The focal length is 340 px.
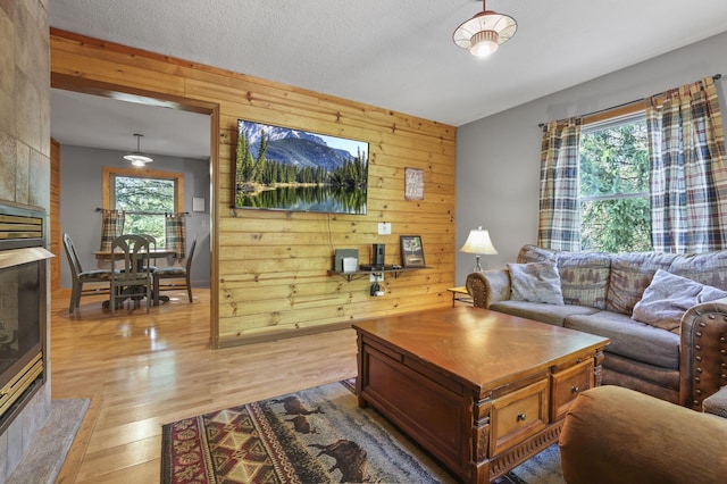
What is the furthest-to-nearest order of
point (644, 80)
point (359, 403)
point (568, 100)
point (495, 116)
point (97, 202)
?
point (97, 202)
point (495, 116)
point (568, 100)
point (644, 80)
point (359, 403)

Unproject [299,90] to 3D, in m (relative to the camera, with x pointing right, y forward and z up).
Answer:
(-0.64, 3.36, 1.51)

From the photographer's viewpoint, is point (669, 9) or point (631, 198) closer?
point (669, 9)

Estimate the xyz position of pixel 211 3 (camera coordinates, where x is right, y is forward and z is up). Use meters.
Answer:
(-0.96, 2.14, 1.51)

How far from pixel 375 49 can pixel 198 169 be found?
4.98 m

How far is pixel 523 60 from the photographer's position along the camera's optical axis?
2.83 metres

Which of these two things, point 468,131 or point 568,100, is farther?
point 468,131

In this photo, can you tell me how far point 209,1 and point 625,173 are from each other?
140 inches

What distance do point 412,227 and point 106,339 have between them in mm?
3398

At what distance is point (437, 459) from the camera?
1521 mm

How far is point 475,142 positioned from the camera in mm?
4309

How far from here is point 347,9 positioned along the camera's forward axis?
7.22 ft

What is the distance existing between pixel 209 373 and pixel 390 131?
3096mm

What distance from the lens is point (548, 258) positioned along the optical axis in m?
3.19

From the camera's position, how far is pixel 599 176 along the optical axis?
3.21 metres

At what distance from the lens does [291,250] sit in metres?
3.38

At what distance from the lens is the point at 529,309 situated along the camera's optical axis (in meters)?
2.65

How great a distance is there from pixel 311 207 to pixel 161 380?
1.89m

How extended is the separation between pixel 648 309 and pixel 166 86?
393 cm

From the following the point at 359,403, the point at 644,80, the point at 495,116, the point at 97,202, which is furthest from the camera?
the point at 97,202

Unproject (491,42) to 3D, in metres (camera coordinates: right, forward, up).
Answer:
(0.80, 2.12, 1.25)

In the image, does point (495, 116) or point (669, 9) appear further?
point (495, 116)

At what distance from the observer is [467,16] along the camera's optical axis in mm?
2275
